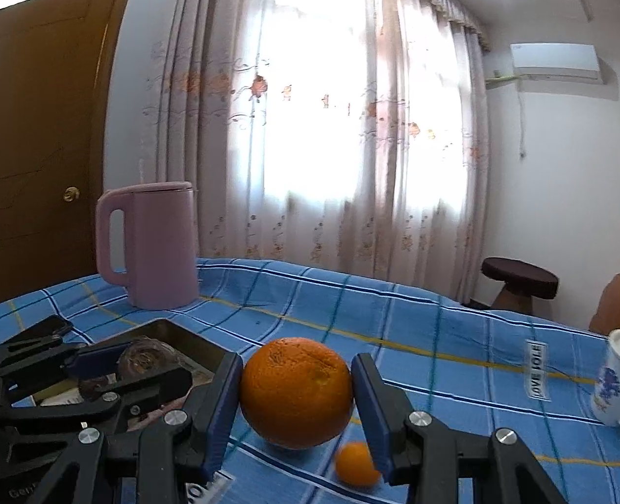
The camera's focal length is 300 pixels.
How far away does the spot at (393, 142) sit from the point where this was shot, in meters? ~1.51 meters
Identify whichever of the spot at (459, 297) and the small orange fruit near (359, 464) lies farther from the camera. the spot at (459, 297)
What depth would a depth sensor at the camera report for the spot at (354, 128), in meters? ~1.39 meters
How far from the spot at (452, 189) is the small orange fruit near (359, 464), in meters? ~2.12 meters
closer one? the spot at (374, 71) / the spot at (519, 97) the spot at (374, 71)
